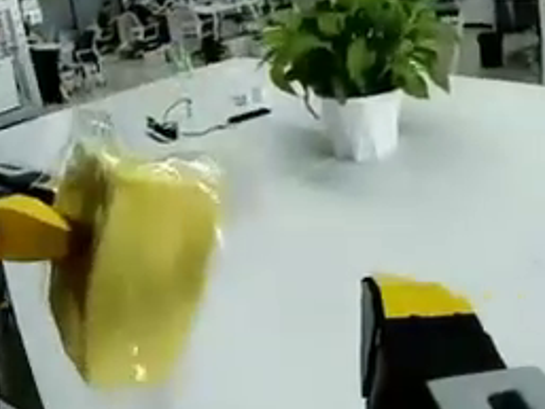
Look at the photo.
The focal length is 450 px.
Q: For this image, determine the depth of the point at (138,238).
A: 134mm
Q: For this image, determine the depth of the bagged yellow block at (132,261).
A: 136mm
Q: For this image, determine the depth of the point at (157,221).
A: 133mm
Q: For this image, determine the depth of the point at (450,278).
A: 510mm
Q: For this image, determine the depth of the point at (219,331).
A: 493mm
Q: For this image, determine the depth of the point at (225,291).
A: 559mm
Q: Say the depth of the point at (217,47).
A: 5156mm
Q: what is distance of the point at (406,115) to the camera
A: 1012mm
